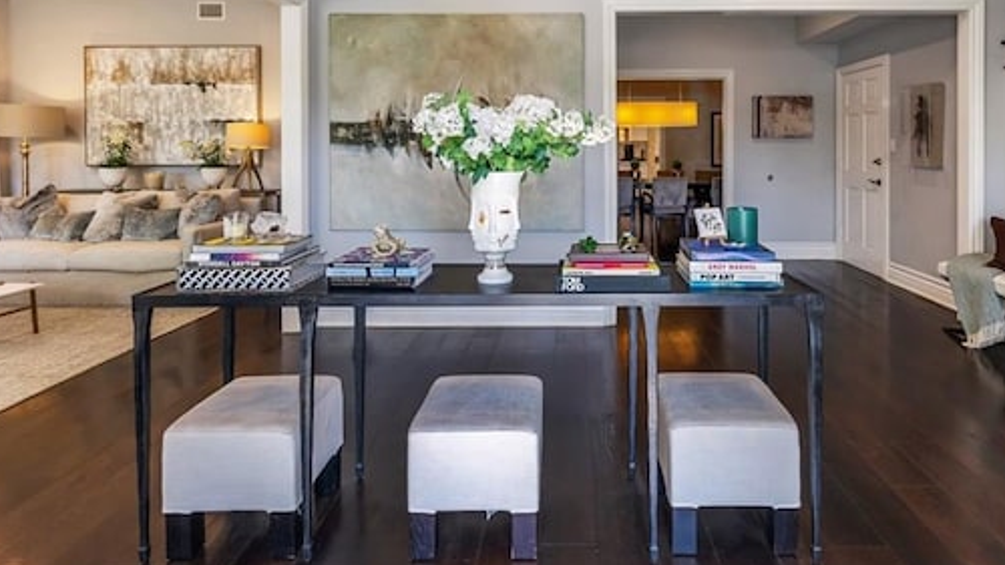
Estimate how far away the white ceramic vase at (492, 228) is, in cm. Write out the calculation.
Endpoints: (497, 172), (491, 285)
Real span ≈ 36.6 cm
Apparent span = √((497 - 491)² + (285 - 172)²) = 113 px
Focal length ≈ 680 px
Distance from the camera = focal length · real span / apparent span = 680 · 36.6 / 113 = 220.2 cm
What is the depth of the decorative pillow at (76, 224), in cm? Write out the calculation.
Endpoints: (54, 239), (94, 211)
Real span ≈ 40.5 cm
Apparent span = √((94 - 54)² + (239 - 211)²) = 49 px
Distance from the camera = focal length · real span / apparent span = 680 · 40.5 / 49 = 562.0 cm
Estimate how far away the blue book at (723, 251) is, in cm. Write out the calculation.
Endpoints: (679, 249), (774, 253)
Real span ≈ 30.2 cm
Apparent span = √((774 - 679)² + (253 - 249)²) = 95 px
Distance from the camera = focal length · real span / apparent span = 680 · 30.2 / 95 = 216.2 cm
